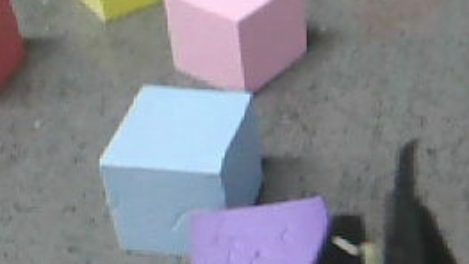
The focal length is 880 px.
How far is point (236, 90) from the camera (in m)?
0.540
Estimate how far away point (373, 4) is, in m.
0.629
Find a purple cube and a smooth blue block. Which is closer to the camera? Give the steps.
Purple cube: pixel (254, 254), depth ≈ 36.2 cm
Smooth blue block: pixel (182, 156), depth ≈ 41.1 cm
Comparison: 36.2 < 41.1
Closer to the camera: purple cube
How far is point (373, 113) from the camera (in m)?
0.528
